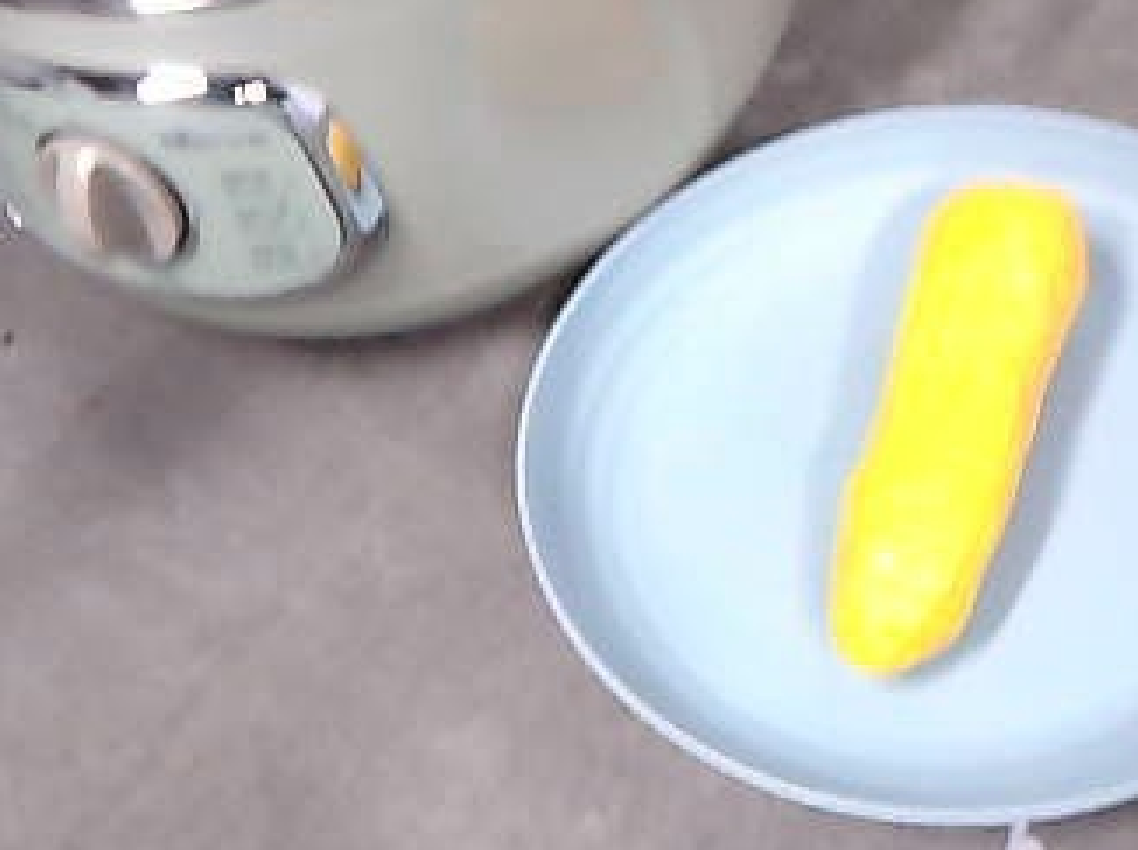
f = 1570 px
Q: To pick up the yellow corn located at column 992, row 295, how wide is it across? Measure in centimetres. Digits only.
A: 3.4
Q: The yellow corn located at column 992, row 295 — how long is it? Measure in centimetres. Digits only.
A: 12.4
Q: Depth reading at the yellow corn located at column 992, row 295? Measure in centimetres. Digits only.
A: 36.6
